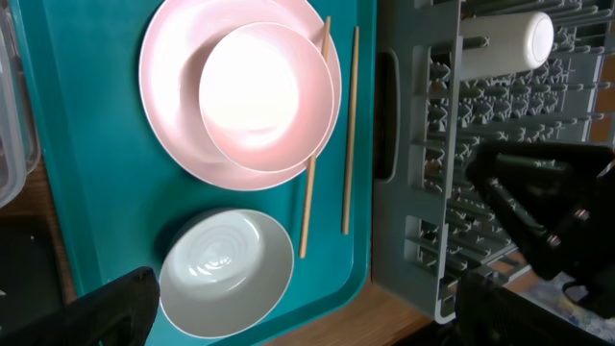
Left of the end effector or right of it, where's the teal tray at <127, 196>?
Left.
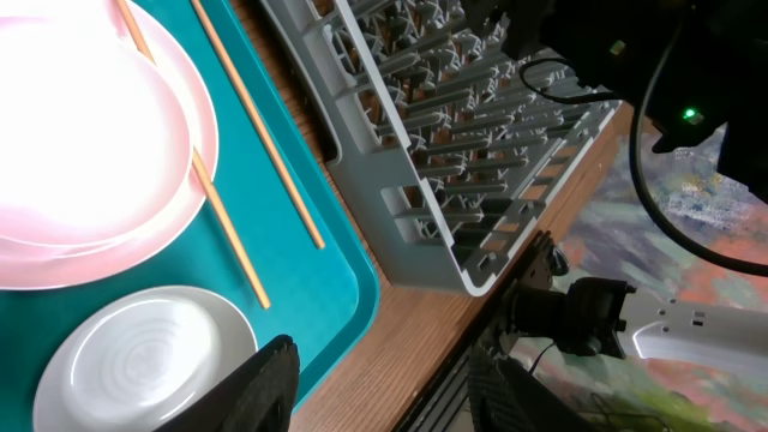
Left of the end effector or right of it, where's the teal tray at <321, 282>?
Left.
